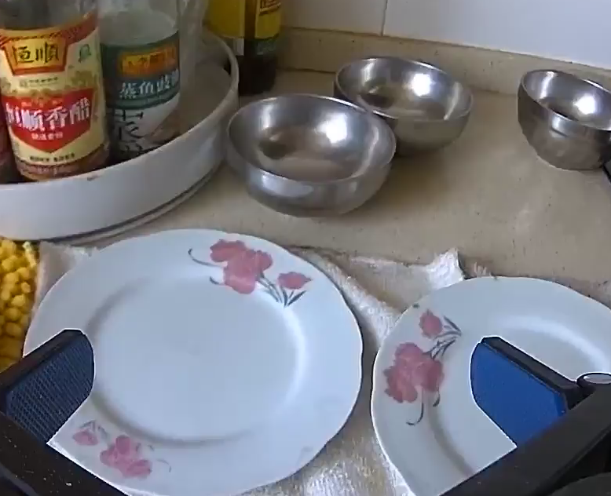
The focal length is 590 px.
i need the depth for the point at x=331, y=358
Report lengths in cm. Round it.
Looks like 30 cm.
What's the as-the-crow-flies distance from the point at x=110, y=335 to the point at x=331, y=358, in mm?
Best guess: 119 mm.
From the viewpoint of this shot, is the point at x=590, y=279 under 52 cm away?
yes
